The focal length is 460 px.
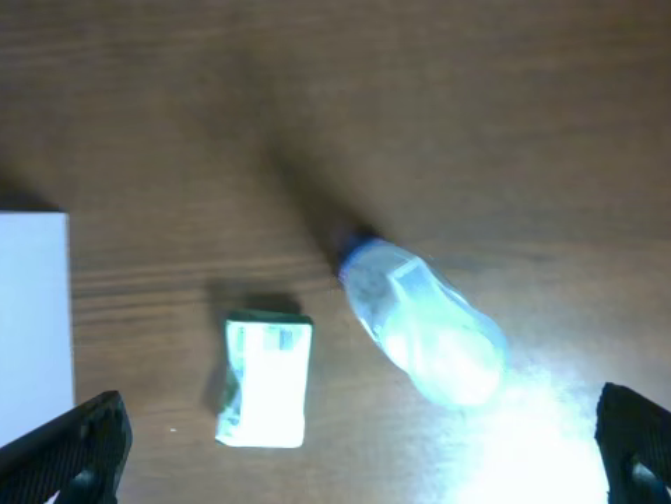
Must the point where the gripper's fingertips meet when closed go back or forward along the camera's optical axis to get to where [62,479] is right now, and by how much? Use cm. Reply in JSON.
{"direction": "back", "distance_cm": 1.9}

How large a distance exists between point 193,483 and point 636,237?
36.7 centimetres

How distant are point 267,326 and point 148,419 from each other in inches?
4.67

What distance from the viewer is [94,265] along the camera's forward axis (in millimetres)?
308

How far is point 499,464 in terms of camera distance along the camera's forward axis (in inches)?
13.23

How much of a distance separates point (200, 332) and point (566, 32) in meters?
0.33

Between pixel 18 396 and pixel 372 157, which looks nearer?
pixel 18 396

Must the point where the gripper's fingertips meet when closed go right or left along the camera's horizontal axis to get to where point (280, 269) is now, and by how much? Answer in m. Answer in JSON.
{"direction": "left", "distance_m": 0.040}

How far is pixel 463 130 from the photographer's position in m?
0.31

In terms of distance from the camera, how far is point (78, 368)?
0.31 metres

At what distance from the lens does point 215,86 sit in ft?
0.99

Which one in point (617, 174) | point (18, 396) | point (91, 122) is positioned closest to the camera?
point (18, 396)

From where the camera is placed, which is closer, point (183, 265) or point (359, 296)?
point (359, 296)

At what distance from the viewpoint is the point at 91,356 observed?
0.31 m

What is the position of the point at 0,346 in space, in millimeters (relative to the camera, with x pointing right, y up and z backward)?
(-174, -49, -238)

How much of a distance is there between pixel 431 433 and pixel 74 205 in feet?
0.97

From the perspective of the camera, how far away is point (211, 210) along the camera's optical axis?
30.9cm

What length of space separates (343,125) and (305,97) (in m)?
0.03

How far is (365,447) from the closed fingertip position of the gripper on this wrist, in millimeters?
258

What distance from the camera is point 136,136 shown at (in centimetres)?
30.2

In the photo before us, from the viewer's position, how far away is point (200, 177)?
0.31 meters

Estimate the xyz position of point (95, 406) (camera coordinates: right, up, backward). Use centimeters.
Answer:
(-4.5, -2.9, -8.6)

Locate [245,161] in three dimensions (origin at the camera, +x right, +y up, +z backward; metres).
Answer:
(-0.060, 0.061, -0.307)

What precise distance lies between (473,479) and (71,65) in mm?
403

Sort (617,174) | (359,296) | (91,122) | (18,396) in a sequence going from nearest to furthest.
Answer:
(359,296)
(18,396)
(91,122)
(617,174)

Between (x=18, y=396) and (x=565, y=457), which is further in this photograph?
(x=565, y=457)

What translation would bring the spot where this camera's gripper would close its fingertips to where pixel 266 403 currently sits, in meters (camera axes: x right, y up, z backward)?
(-0.045, -0.061, -0.192)
